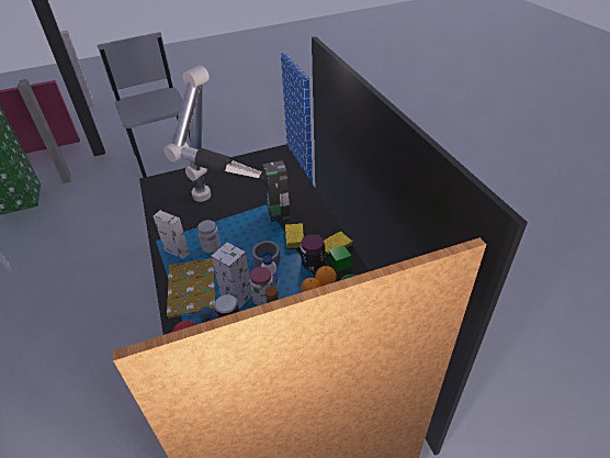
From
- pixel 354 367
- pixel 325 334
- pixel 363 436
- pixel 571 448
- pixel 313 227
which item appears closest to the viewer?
pixel 325 334

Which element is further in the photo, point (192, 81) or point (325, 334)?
point (192, 81)

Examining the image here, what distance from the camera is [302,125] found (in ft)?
8.138

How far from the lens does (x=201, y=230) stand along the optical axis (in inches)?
60.78

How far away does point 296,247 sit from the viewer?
1608mm

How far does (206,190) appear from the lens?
1.823m

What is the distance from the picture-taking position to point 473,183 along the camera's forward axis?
109.8cm

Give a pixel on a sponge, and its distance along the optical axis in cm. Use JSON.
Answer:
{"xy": [337, 242], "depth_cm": 159.5}

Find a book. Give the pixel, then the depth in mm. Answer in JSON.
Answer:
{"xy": [190, 288], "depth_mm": 1481}

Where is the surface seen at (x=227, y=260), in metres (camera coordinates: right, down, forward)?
(-0.223, 0.091, 1.303)

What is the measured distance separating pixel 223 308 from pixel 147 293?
4.320 feet

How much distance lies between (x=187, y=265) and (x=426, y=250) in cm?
79.3

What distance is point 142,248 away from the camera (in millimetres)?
2689

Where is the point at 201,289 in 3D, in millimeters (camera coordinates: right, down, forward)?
(-338, 196, 1476)

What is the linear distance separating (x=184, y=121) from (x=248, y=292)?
1.922 feet

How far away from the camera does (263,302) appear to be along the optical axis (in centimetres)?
140.5

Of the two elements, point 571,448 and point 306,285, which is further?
point 571,448

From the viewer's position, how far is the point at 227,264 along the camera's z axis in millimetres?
1294

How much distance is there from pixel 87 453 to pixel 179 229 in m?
1.062
